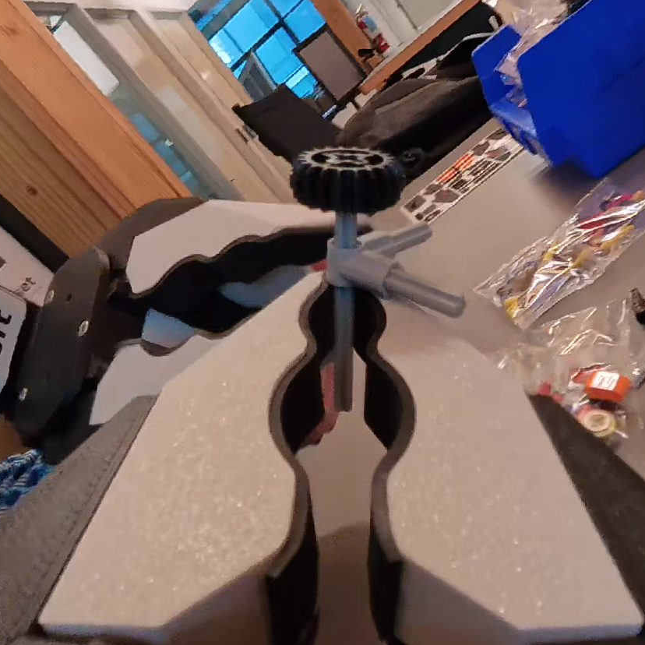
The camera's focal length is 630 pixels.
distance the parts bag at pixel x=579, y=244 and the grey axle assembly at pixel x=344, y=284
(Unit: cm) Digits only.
27.1

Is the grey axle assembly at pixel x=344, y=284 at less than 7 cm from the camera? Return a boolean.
False

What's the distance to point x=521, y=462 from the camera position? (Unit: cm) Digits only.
8.2

